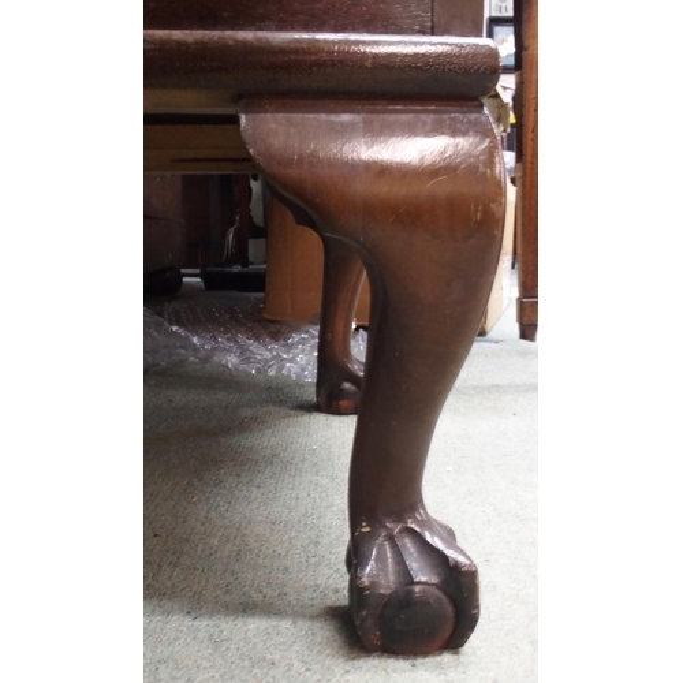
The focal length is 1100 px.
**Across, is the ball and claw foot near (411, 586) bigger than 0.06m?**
yes

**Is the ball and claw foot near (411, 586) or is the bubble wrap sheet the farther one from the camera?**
the bubble wrap sheet

